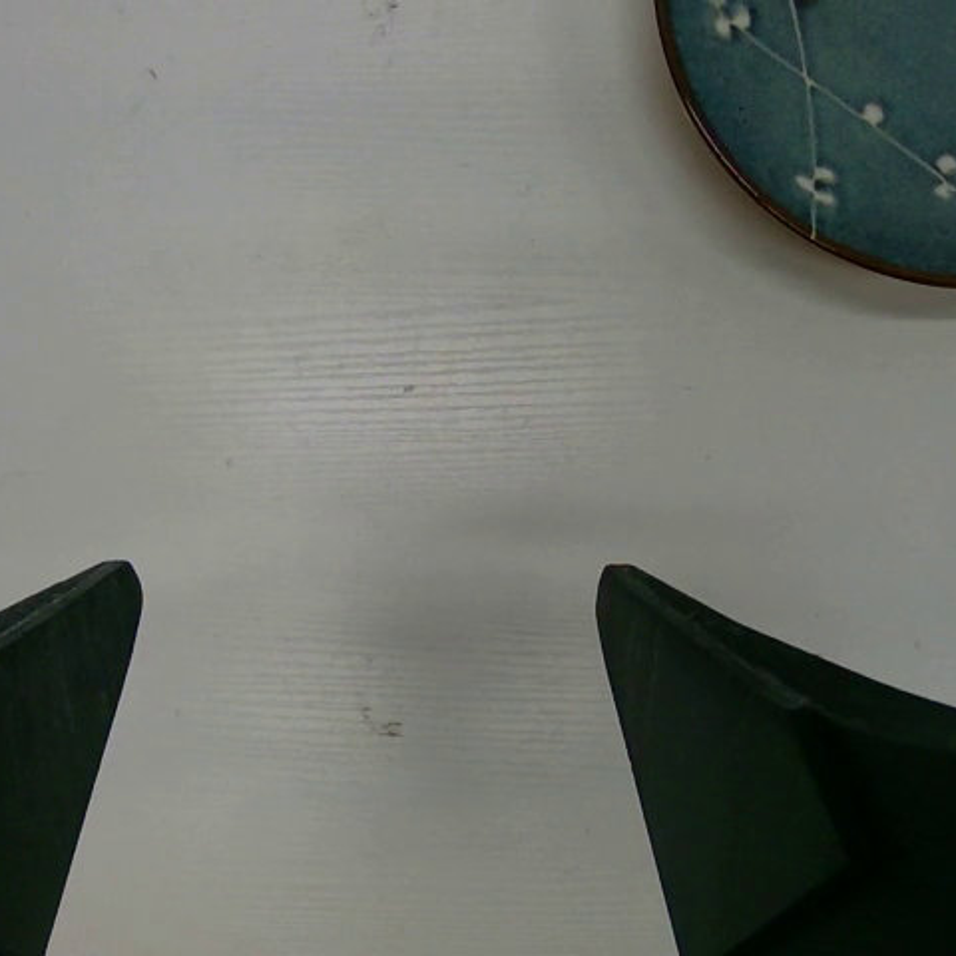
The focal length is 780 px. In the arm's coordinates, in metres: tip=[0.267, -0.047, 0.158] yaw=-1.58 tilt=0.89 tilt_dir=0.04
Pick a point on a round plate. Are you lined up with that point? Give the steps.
Round plate: at (879, 120)
Where the gripper would land if lowered straight down: (405, 539)
Offset right in the picture: about 0.159 m
Offset up in the picture: about 0.142 m
Picture right, in the arm's axes = (cos(yaw), sin(yaw)) = (cos(-1.58), sin(-1.58)) = (-0.009, -1.000)
Picture up, in the arm's axes = (-sin(yaw), cos(yaw)) = (1.000, -0.009)
Move = offset right * picture right + offset up * picture up = 0.159 * (-0.009, -1.000) + 0.142 * (1.000, -0.009) = (0.141, -0.160) m
Goal = tip + move = (0.267, -0.047) + (0.141, -0.160) = (0.408, -0.207) m
Distance to move = sqrt(0.141^2 + (-0.160)^2) = 0.213 m
Lined up (within 0.02 m)? 0.213 >= 0.02, so no
